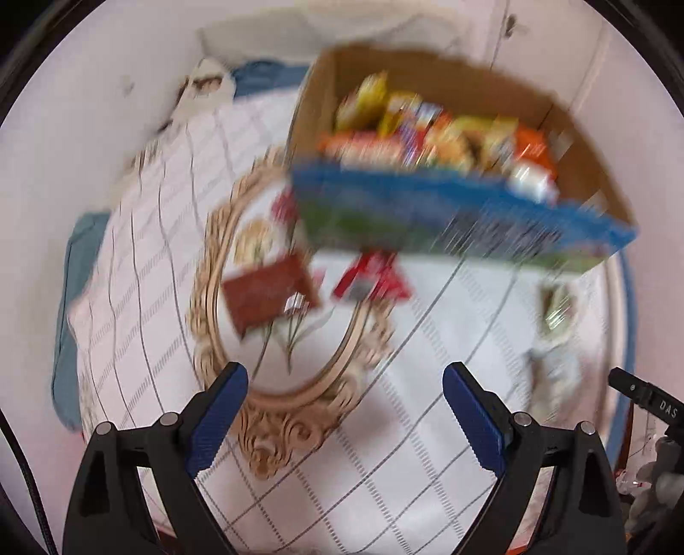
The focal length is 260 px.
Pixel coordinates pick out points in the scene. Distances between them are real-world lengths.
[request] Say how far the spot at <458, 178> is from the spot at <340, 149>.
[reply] I get 132 millimeters.
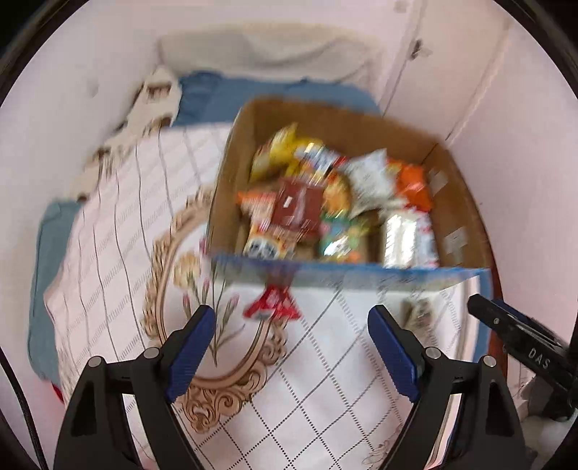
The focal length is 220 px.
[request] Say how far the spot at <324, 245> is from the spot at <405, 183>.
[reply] I get 190 millimeters.
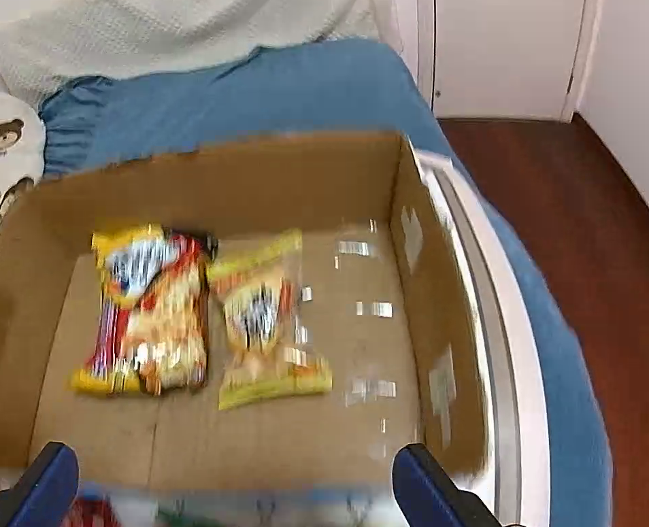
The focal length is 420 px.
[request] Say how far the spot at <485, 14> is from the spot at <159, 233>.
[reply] I get 1804 millimeters.
